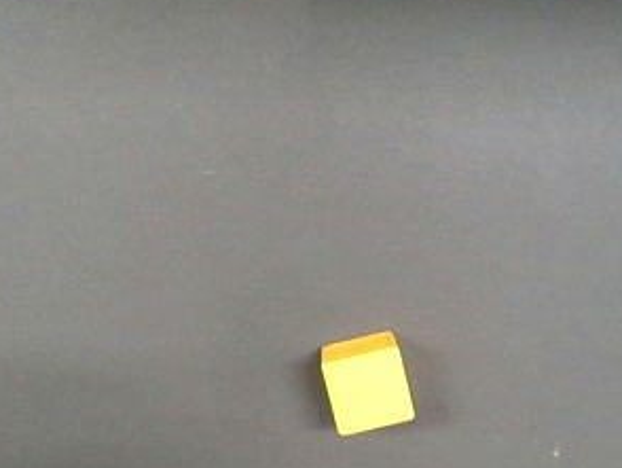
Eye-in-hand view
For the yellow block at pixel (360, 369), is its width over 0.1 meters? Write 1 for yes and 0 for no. 0
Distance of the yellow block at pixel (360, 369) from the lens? Looks like 0.517 meters.
